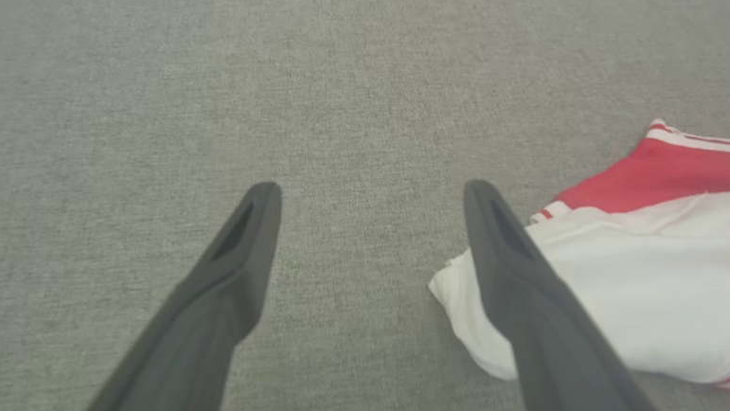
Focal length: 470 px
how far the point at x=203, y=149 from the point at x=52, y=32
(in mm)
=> 135 mm
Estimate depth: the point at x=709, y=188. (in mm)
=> 204 mm
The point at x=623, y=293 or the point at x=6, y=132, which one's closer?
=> the point at x=623, y=293
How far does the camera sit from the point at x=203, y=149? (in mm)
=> 218 mm
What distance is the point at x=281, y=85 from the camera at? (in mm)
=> 242 mm
